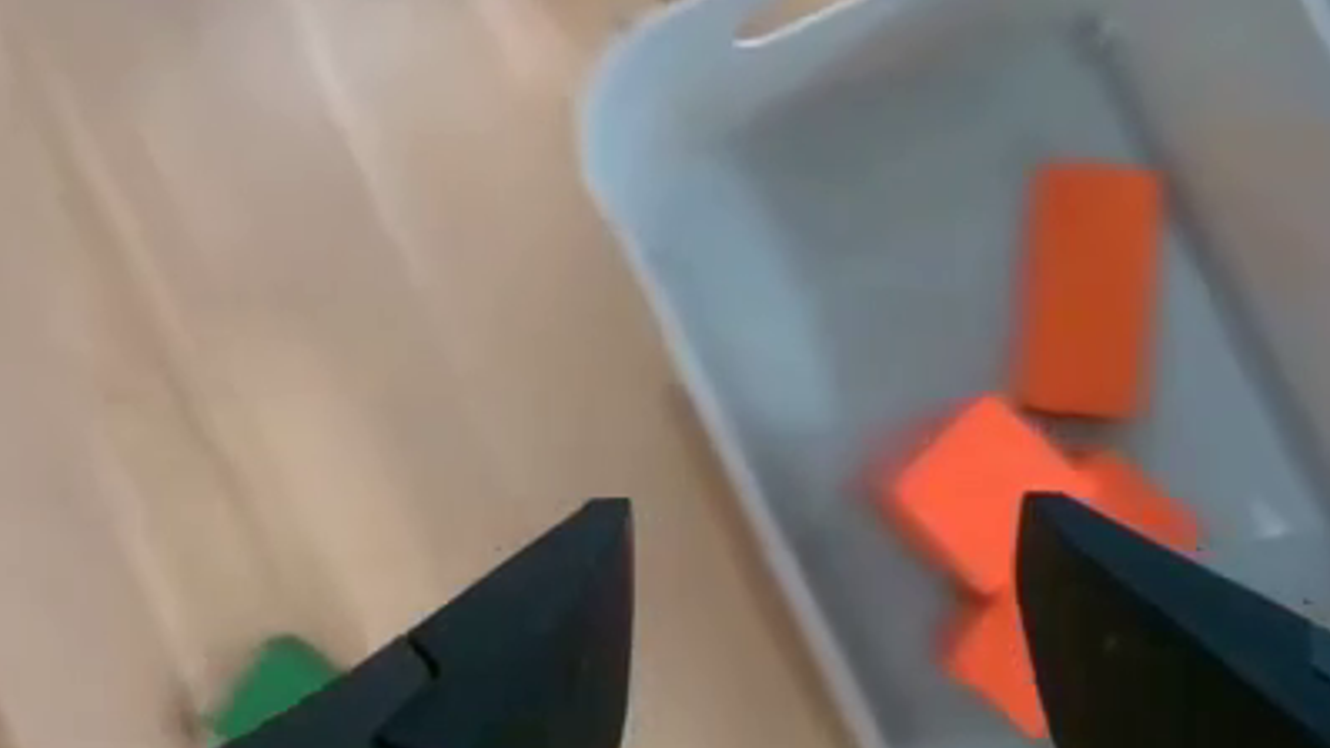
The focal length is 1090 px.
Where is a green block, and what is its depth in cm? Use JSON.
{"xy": [289, 672], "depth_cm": 25.8}
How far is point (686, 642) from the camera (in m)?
0.27
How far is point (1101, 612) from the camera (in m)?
0.09
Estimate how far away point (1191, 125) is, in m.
0.25
